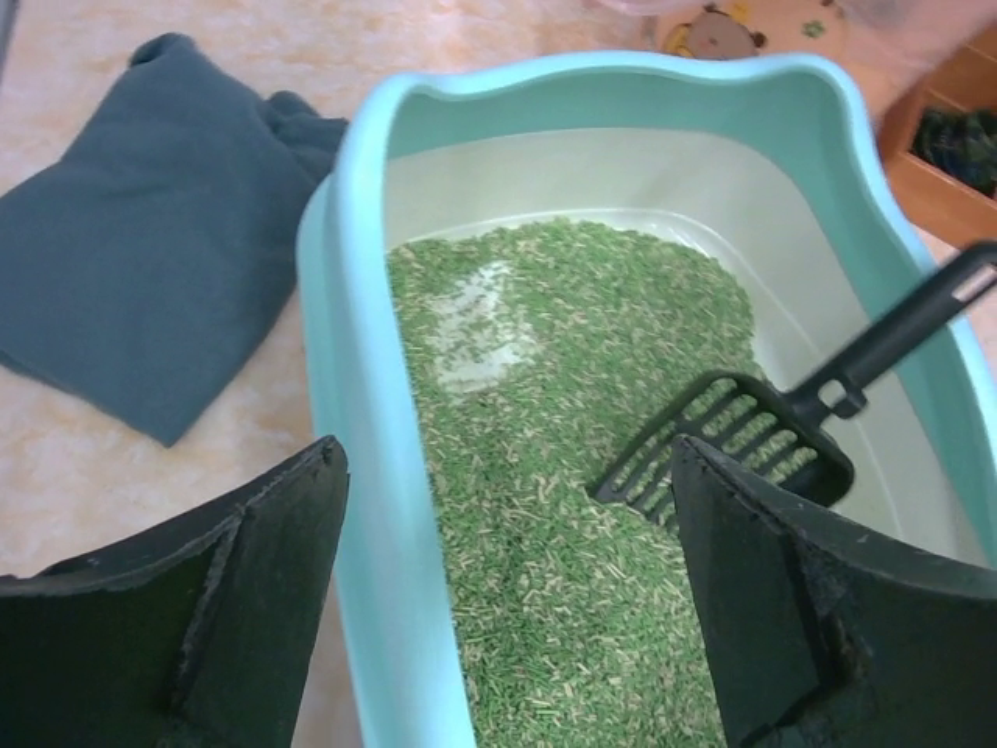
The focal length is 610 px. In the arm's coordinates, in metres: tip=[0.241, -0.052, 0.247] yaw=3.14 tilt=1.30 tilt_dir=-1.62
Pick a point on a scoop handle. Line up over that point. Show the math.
Scoop handle: pixel (968, 276)
Where the gripper would land: (459, 561)
Gap right in the image ≈ 0.212 m
Gap up in the image ≈ 0.105 m
Image right, in the arm's axes = (cos(yaw), sin(yaw)) = (cos(3.14), sin(3.14)) = (-1.000, 0.002)
Image up, in the arm's axes = (-sin(yaw), cos(yaw)) = (-0.002, -1.000)
Move = gap right × image right + gap up × image up = 0.212 × (-1.000, 0.002) + 0.105 × (-0.002, -1.000) = (-0.212, -0.105) m
Goal = tip + move = (0.241, -0.052) + (-0.212, -0.105) = (0.029, -0.157) m
Distance to move = √((-0.212)² + (-0.105)²) = 0.237 m
Lined up before moving (within 0.02 m)? 0.237 ≥ 0.02, so no
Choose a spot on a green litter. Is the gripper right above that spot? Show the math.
Green litter: pixel (552, 334)
Where the gripper would land: (459, 561)
Gap right in the image ≈ 0.059 m
Gap up in the image ≈ 0.153 m
Image right, in the arm's axes = (cos(yaw), sin(yaw)) = (cos(3.14), sin(3.14)) = (-1.000, 0.002)
Image up, in the arm's axes = (-sin(yaw), cos(yaw)) = (-0.002, -1.000)
Move = gap right × image right + gap up × image up = 0.059 × (-1.000, 0.002) + 0.153 × (-0.002, -1.000) = (-0.059, -0.153) m
Goal = tip + move = (0.241, -0.052) + (-0.059, -0.153) = (0.182, -0.205) m
Distance to move = √((-0.059)² + (-0.153)²) = 0.164 m
Lined up (within 0.02 m)? 0.164 ≥ 0.02, so no
